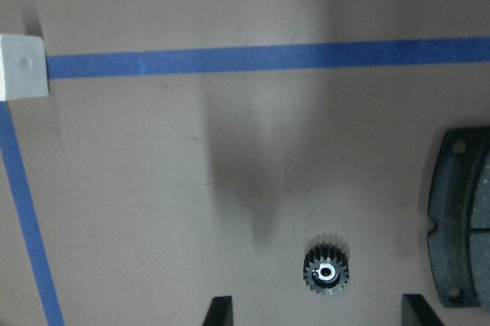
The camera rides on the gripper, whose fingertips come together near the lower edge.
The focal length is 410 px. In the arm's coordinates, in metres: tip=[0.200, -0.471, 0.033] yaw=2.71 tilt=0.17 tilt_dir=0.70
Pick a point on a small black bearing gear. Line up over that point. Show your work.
Small black bearing gear: pixel (326, 263)
Where the gripper would land: (316, 269)
Error right in the picture: about 0.005 m
Error up in the picture: about 0.002 m
Picture right, in the arm's axes = (cos(yaw), sin(yaw)) = (cos(2.71), sin(2.71)) = (-0.908, 0.418)
Picture up, in the arm's axes = (-sin(yaw), cos(yaw)) = (-0.418, -0.908)
Move = error right * picture right + error up * picture up = 0.005 * (-0.908, 0.418) + 0.002 * (-0.418, -0.908) = (-0.005, 0.000) m
Goal = tip + move = (0.200, -0.471) + (-0.005, 0.000) = (0.195, -0.471) m
Length of the move = sqrt((-0.005)^2 + 0.000^2) = 0.005 m
Lined up before the move (within 0.02 m)? 0.005 < 0.02, so yes
